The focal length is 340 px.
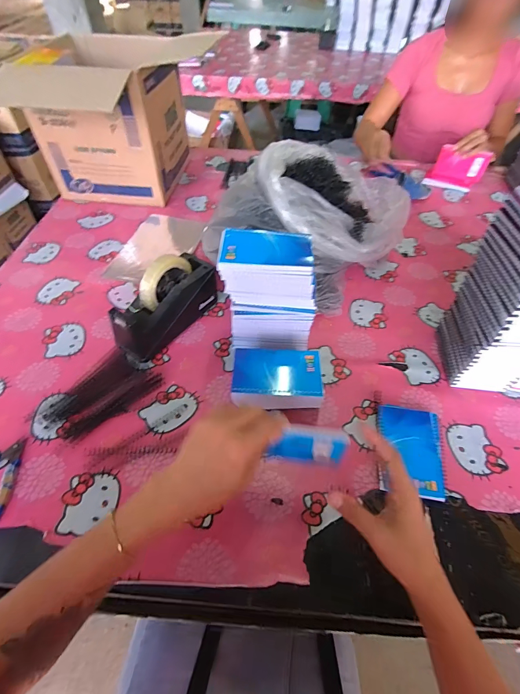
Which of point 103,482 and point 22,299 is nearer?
point 103,482

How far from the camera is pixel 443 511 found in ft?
1.497

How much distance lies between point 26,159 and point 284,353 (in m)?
2.459

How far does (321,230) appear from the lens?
23.47 inches

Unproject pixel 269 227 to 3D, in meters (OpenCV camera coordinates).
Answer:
(0.017, -0.211, 0.602)

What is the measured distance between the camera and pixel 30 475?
47.2cm

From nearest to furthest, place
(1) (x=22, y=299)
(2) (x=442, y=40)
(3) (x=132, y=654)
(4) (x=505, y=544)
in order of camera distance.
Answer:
(4) (x=505, y=544) → (3) (x=132, y=654) → (1) (x=22, y=299) → (2) (x=442, y=40)

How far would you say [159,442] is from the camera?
509mm

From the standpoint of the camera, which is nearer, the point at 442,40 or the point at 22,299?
the point at 22,299

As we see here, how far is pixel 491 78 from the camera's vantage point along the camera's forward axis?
1039 mm

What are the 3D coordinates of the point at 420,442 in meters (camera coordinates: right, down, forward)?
(0.237, 0.141, 0.502)

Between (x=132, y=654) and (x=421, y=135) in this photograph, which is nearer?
(x=132, y=654)

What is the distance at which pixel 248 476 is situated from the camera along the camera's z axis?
1.084 feet

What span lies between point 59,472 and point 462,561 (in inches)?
21.40

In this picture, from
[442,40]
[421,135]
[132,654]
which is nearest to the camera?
[132,654]

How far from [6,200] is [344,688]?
2556mm

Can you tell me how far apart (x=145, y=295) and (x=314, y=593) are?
1.602ft

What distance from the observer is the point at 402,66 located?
3.591 ft

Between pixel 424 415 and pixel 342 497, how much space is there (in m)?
0.247

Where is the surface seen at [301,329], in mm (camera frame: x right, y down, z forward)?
(70, -30, 572)

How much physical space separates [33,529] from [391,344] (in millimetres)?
624

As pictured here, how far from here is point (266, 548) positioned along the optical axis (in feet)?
1.405

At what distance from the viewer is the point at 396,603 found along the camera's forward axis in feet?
1.277
